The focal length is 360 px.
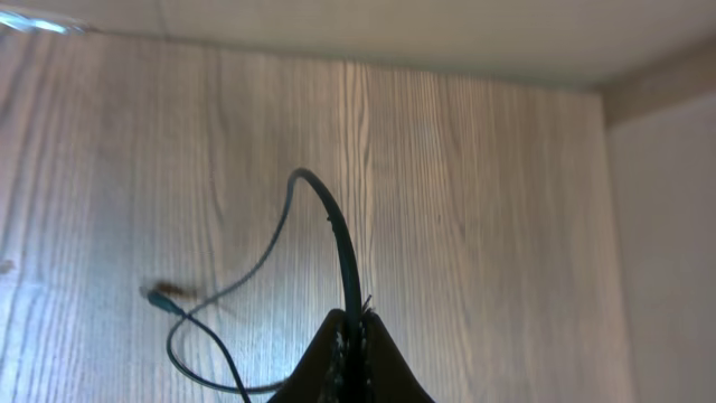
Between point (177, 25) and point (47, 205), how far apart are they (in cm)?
21.4

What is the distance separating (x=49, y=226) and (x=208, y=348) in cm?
18.8

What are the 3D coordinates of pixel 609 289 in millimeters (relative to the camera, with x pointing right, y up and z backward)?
(354, -123, -510)

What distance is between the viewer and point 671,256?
45.9cm

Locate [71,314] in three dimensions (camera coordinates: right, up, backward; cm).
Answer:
(-26.6, -10.3, -33.2)

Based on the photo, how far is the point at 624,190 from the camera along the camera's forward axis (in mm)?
517

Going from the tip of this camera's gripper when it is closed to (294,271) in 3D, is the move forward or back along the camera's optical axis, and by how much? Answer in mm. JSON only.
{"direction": "forward", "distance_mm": 298}

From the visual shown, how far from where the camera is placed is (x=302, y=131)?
416 millimetres

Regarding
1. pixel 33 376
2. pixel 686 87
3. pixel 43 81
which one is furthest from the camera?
pixel 686 87

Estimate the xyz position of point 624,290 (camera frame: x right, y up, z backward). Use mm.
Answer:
(379, -126, -514)

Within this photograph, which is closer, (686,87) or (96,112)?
(96,112)

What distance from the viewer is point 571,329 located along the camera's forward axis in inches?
19.01

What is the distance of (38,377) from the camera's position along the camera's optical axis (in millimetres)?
320

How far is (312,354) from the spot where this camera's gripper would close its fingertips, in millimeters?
28

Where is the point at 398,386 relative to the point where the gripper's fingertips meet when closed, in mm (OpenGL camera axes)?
(7, 4, 37)

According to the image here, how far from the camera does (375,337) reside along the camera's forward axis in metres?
0.076

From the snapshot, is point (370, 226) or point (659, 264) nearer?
point (370, 226)

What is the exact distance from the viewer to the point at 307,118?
1.377 ft

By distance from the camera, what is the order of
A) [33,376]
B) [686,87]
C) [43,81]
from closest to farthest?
[33,376] < [43,81] < [686,87]

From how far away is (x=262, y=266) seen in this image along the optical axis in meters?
0.385

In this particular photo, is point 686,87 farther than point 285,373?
Yes

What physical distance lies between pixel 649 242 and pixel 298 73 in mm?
508

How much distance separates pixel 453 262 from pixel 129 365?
0.359 m

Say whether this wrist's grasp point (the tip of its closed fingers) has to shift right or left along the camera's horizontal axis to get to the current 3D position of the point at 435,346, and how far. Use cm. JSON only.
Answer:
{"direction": "right", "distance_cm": 9.1}

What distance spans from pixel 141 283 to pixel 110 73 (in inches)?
8.51

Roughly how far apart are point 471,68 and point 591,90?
0.215m

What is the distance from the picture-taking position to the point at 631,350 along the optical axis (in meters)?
0.502
